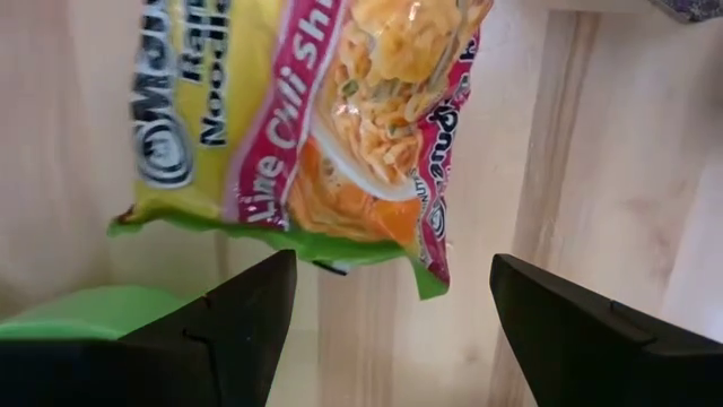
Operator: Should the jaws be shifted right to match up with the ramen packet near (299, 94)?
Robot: No
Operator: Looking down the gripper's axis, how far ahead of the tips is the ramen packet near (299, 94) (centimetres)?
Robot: Still 0.7 centimetres.
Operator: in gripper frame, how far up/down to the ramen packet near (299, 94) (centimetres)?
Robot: Go 4.9 centimetres up.
